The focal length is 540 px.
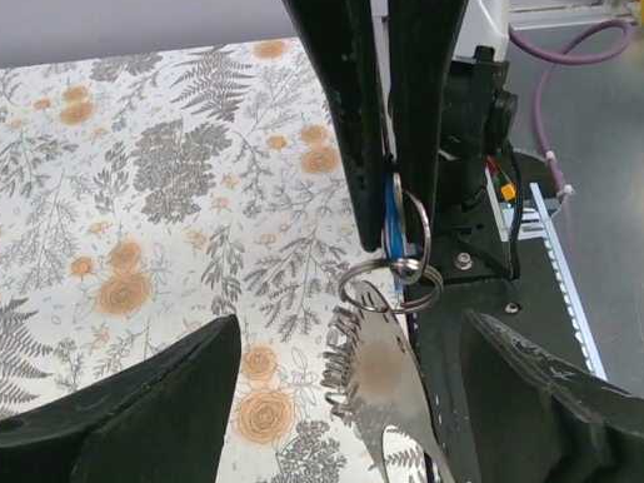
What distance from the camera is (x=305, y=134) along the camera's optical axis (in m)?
0.563

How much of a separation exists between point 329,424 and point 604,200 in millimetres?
306

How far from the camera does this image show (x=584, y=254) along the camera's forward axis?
0.427 m

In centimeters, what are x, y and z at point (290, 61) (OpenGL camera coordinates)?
(-3.6, 21.3, -65.0)

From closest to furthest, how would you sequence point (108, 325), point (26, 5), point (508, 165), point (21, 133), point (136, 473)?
1. point (136, 473)
2. point (108, 325)
3. point (508, 165)
4. point (21, 133)
5. point (26, 5)

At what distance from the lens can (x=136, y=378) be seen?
96mm

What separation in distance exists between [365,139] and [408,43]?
18 millimetres

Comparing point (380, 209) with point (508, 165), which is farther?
point (508, 165)

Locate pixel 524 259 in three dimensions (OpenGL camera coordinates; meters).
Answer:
(0.165, -0.015, -0.428)

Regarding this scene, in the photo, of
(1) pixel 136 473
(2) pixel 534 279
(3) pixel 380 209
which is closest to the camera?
(1) pixel 136 473

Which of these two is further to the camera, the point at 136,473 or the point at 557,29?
the point at 557,29

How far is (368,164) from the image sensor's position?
0.100 metres

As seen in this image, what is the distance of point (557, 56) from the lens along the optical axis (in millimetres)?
575

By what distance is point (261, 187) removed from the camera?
1.716ft

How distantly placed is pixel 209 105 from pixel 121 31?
19.6cm

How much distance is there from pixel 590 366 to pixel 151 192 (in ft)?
1.369

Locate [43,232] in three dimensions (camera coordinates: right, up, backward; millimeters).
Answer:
(-262, 8, -520)

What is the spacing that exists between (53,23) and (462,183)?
1.862ft

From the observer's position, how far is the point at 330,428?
366 mm

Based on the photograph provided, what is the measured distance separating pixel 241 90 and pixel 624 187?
41.3 cm

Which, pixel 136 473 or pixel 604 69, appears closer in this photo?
pixel 136 473

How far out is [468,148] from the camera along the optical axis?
37.6 centimetres

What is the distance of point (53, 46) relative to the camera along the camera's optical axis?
72.0 cm
